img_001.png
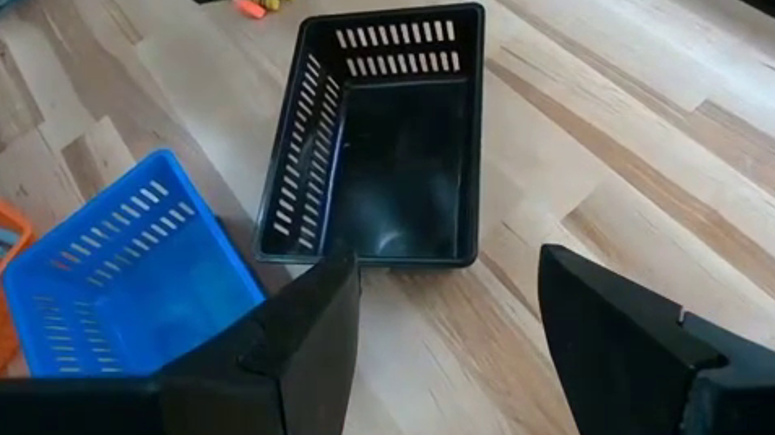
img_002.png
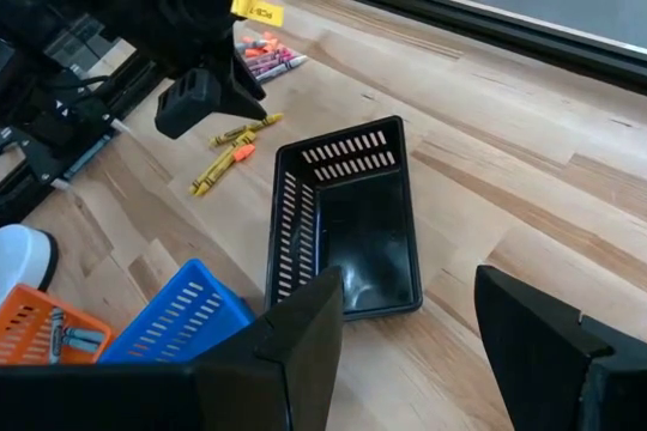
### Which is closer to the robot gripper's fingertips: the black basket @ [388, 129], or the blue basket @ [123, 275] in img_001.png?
The black basket.

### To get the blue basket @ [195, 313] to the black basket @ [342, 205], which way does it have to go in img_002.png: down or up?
Up.

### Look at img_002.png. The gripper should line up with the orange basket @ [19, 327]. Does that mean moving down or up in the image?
Down.

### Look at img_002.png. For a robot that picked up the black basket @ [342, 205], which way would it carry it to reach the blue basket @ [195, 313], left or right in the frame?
Left.

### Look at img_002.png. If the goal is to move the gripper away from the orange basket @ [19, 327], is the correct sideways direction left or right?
Right.

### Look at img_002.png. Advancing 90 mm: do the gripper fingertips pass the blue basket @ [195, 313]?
No.

